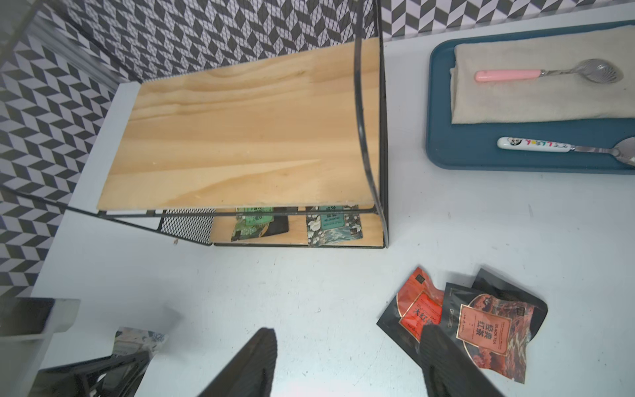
For the spot at [205, 172] and the blue tray at [463, 154], whose distance to the camera is larger?
Options: the blue tray at [463, 154] | the spot at [205, 172]
the blue tray at [463, 154]
depth check: the spot at [274, 140] beyond the spot at [128, 82]?
Options: Yes | No
No
Check if the spot at [193, 80] is closer to camera than the spot at [533, 122].
Options: Yes | No
Yes
